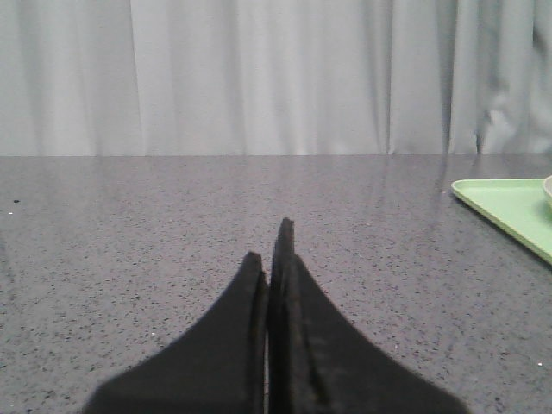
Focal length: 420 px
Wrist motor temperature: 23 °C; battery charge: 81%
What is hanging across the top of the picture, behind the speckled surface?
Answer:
A white curtain
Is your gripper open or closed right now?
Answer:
Closed
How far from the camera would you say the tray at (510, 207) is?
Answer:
49.5 cm.
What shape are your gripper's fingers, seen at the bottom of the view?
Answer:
They are wide at the bottom and taper upward to a narrow point.
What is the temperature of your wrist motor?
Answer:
23 °C
